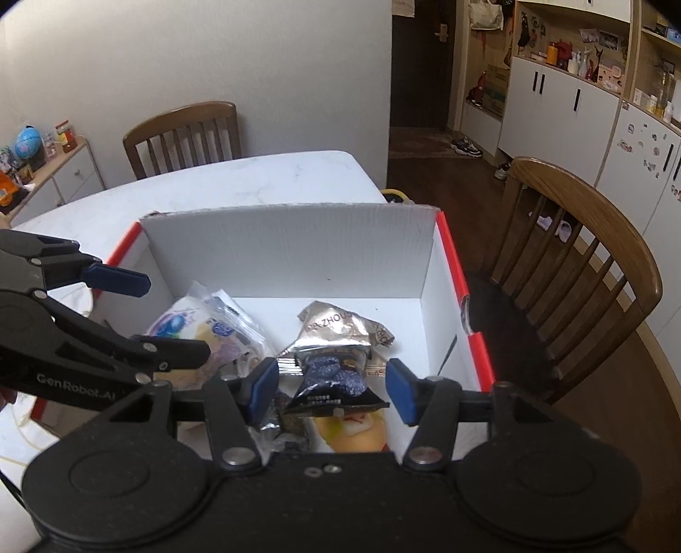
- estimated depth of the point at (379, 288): 31.1 cm
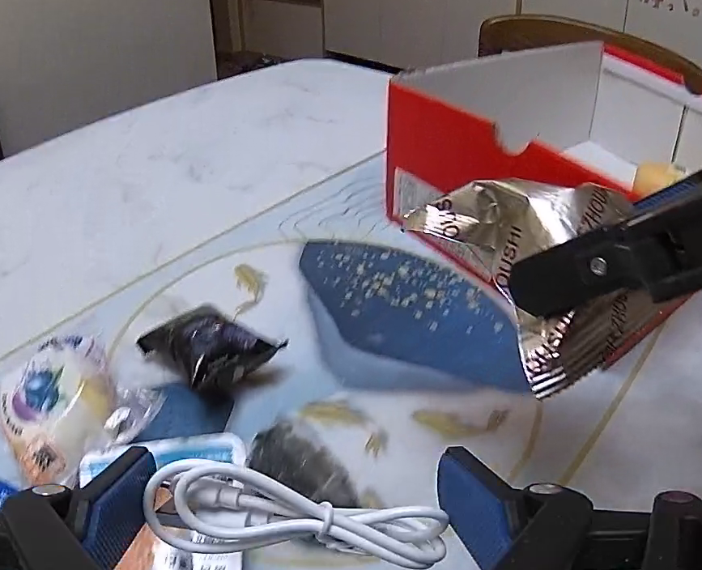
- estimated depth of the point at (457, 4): 218.9 cm
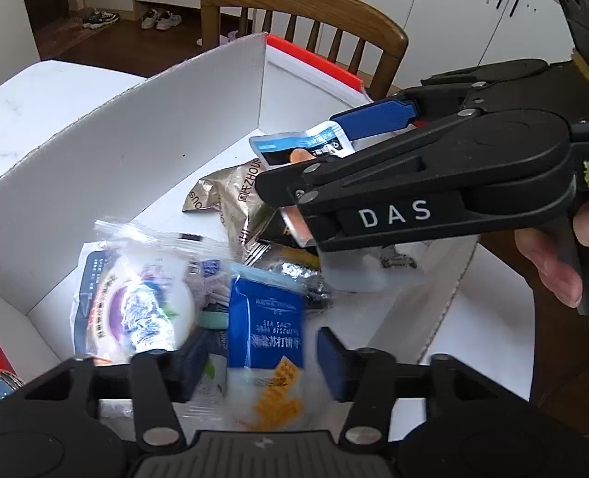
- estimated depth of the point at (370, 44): 151.1 cm
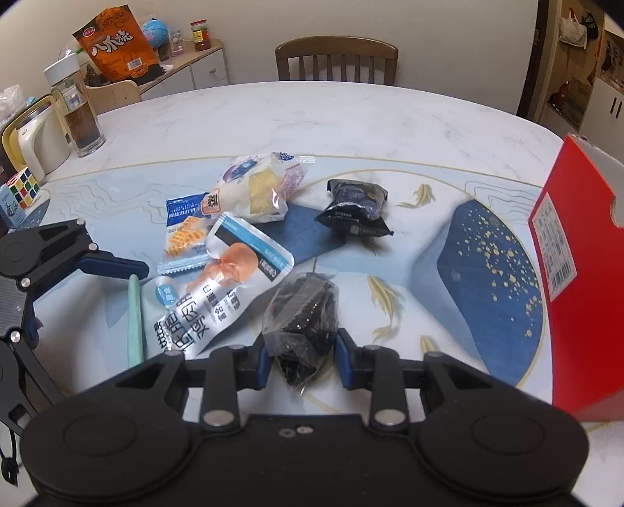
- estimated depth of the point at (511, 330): 17.0 cm
